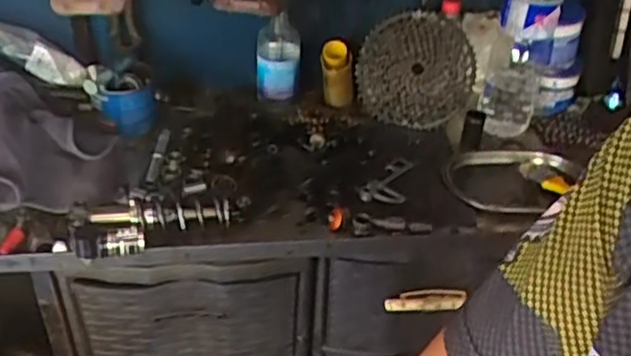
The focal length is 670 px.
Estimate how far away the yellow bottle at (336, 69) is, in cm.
113.6
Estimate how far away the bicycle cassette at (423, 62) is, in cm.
108.1
